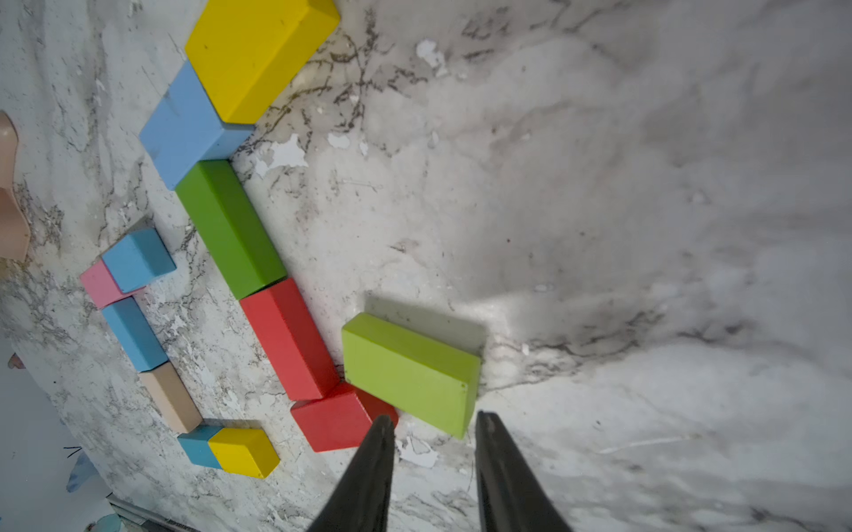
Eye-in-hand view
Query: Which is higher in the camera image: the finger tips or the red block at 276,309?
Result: the red block at 276,309
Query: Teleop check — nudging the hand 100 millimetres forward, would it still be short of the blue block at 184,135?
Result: nope
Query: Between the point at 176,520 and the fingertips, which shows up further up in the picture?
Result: the fingertips
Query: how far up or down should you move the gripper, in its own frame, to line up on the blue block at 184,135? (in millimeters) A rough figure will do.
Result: 76 millimetres up
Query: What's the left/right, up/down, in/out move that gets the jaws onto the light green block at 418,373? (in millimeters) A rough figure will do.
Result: 4 millimetres left, 1 millimetre up, 23 millimetres forward
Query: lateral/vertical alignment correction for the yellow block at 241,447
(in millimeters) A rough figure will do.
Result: 140 millimetres left, 124 millimetres down
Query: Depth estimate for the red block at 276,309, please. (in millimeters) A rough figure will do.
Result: approximately 147 millimetres
